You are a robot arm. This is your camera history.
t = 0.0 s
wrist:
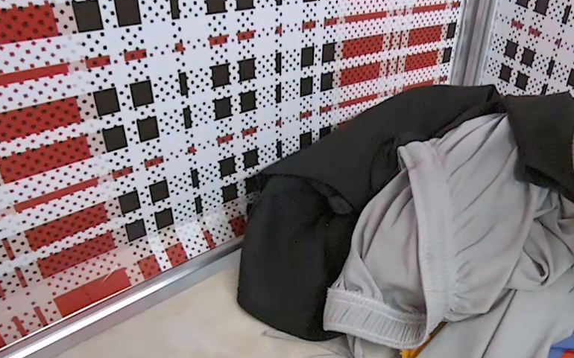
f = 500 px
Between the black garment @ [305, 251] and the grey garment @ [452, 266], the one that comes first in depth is the grey garment.
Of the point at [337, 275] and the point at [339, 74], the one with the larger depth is the point at [339, 74].
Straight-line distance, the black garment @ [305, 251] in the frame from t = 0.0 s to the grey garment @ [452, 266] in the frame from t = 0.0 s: 14.4 cm.
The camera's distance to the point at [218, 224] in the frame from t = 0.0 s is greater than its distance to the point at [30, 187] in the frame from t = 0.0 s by 14.5 cm.
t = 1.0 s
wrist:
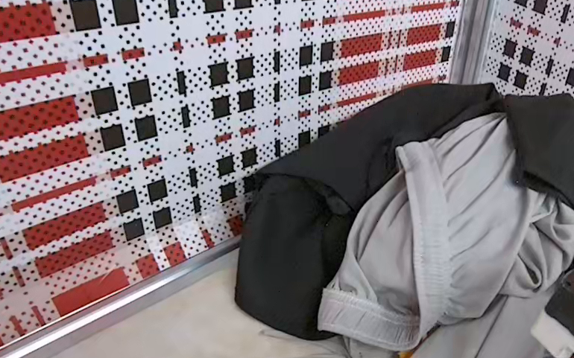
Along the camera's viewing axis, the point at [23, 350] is 52.4 cm out.
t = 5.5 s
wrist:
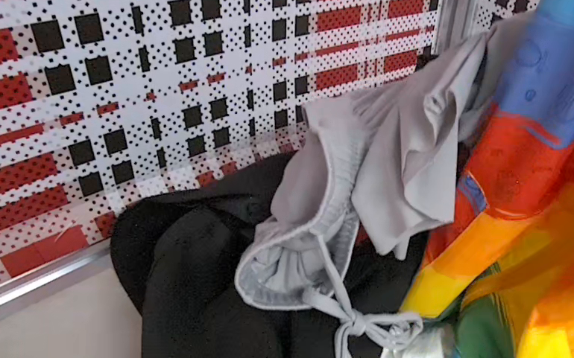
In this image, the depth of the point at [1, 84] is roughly 47.5 cm.
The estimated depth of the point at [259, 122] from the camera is 65.0 cm.
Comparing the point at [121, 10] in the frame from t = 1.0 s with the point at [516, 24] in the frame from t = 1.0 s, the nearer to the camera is the point at [121, 10] in the frame from t = 1.0 s.
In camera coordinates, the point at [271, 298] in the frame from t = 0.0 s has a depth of 50.5 cm.
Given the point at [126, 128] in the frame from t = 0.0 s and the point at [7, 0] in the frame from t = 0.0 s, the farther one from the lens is the point at [126, 128] in the frame from t = 0.0 s.
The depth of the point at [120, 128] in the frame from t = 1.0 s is 53.5 cm.
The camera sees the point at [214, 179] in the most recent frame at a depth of 63.6 cm.
